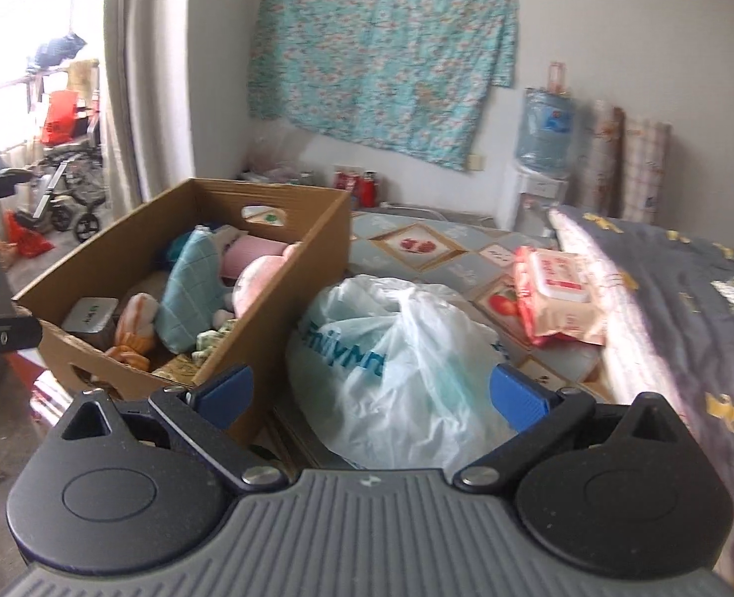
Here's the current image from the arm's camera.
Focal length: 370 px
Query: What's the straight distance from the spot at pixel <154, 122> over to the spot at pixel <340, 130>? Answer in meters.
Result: Estimated: 0.95 metres.
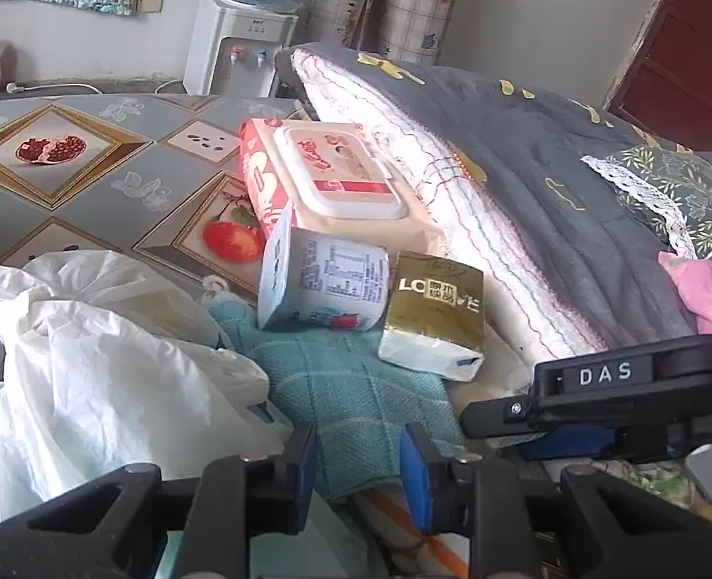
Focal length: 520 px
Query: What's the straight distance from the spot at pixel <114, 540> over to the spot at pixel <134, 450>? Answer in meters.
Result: Estimated: 0.05 metres.
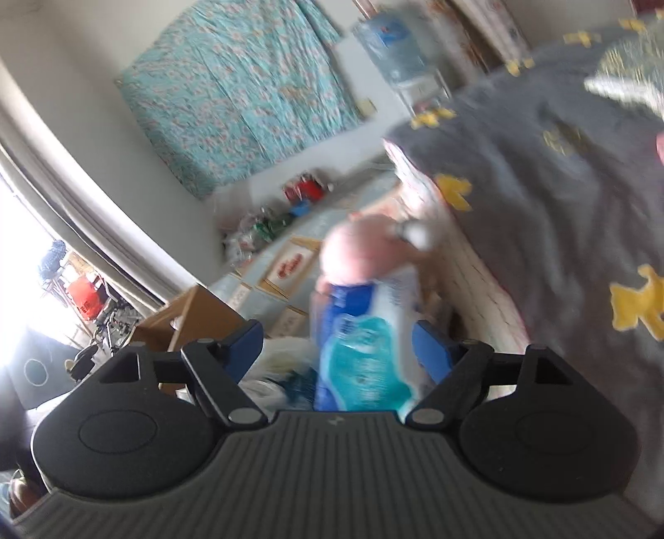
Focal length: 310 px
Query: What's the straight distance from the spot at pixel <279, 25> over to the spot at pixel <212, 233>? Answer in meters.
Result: Estimated: 1.37 metres.
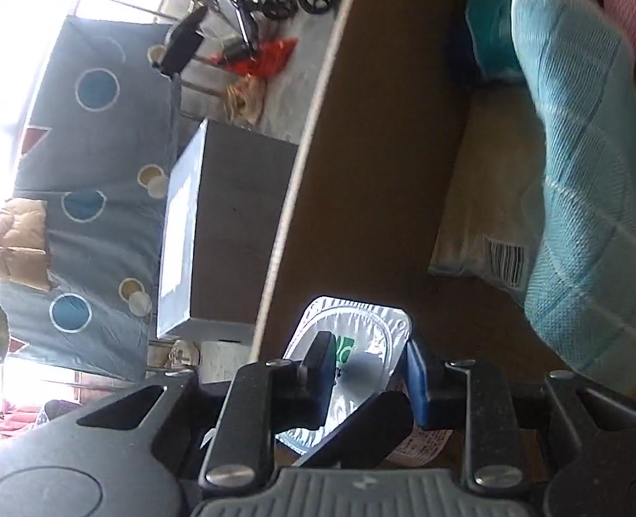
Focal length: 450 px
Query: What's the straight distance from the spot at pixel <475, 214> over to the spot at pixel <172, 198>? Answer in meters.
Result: Estimated: 1.34 metres.
